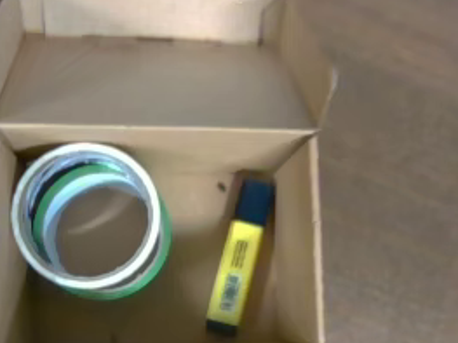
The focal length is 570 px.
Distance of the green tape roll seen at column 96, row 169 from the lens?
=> 0.371 meters
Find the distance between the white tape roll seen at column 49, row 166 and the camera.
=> 0.347 meters
